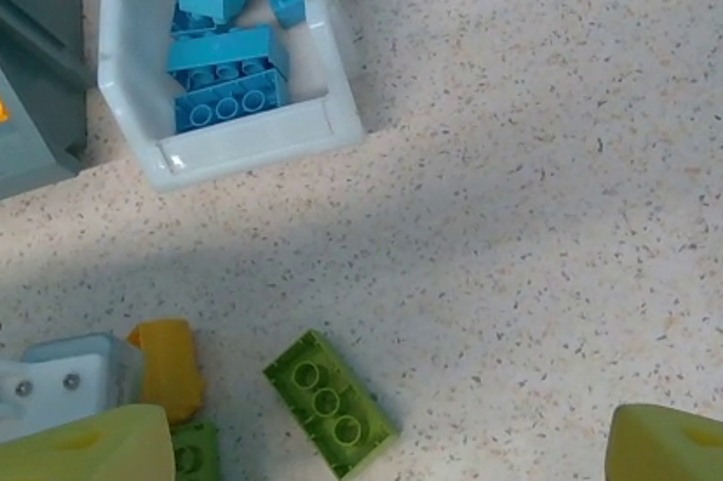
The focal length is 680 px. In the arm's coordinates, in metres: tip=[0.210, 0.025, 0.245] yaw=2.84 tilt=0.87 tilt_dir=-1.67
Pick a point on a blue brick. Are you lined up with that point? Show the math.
Blue brick: pixel (229, 100)
Spot straight below the gripper: (507, 456)
Gap right in the image ≈ -0.137 m
Gap up in the image ≈ 0.186 m
Image right, in the arm's axes = (cos(yaw), sin(yaw)) = (cos(2.84), sin(2.84)) = (-0.955, 0.297)
Image up, in the arm's axes = (-sin(yaw), cos(yaw)) = (-0.297, -0.955)
Move = gap right × image right + gap up × image up = -0.137 × (-0.955, 0.297) + 0.186 × (-0.297, -0.955) = (0.076, -0.218) m
New position = tip + move = (0.210, 0.025) + (0.076, -0.218) = (0.286, -0.193) m
Length of the move = √(0.076² + (-0.218)²) = 0.231 m
Lined up (within 0.02 m)? 0.231 ≥ 0.02, so no
